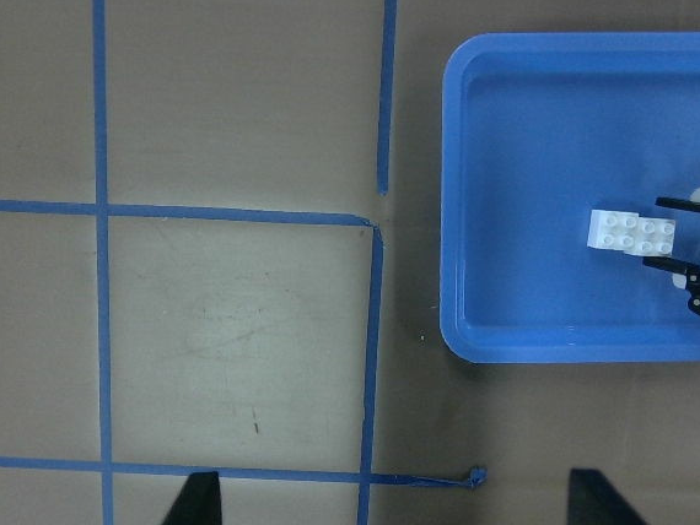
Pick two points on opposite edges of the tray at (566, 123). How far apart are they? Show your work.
True size ≈ 26.5 cm
Edges: (591, 33), (591, 361)
Size in the image = 361 - 33 = 328 px
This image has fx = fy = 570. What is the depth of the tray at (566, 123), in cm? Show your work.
Distance = focal length · true size / size in the image = 570 · 26.5 / 328 = 46.1 cm
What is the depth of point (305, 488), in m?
0.533
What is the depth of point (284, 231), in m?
0.497
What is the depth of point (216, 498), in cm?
14.0
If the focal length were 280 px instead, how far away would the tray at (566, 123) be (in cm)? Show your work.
Distance = focal length · true size / size in the image = 280 · 26.5 / 328 = 22.6 cm
